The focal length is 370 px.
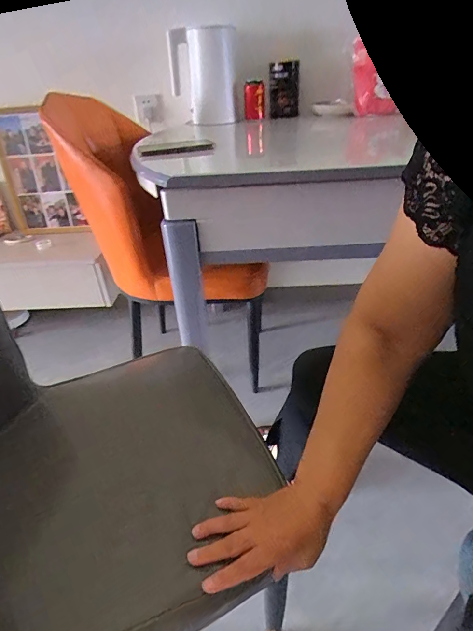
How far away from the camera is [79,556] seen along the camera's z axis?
0.62 metres

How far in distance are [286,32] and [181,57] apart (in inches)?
14.02

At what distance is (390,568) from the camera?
32.38 inches

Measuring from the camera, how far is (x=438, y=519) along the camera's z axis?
2.848 ft

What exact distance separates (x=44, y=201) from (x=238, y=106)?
0.92m

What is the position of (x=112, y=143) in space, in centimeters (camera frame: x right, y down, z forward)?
(-39.8, -54.9, 117.6)

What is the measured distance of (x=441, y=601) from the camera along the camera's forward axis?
76.2 cm

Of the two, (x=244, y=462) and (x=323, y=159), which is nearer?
(x=244, y=462)

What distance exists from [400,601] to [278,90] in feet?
4.77

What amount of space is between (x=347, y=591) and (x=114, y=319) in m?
1.29

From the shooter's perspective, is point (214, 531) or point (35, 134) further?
point (35, 134)

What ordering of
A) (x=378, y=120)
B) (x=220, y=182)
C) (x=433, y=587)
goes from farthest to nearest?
1. (x=378, y=120)
2. (x=433, y=587)
3. (x=220, y=182)

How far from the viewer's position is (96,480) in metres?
0.67

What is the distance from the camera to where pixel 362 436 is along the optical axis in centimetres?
40.4

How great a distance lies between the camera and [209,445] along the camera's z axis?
0.78 m

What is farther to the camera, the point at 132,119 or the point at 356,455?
the point at 132,119

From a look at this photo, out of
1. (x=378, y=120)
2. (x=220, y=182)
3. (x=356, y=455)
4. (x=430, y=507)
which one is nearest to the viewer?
(x=356, y=455)

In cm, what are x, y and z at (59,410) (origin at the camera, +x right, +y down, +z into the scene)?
(-31.0, 16.7, 64.2)

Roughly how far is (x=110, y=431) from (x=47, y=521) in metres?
0.17

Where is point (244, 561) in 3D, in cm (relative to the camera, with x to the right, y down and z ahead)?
(0.9, 26.4, 39.5)

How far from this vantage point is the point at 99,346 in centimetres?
158.5

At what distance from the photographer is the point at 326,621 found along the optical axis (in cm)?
76.1

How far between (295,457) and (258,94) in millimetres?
1113
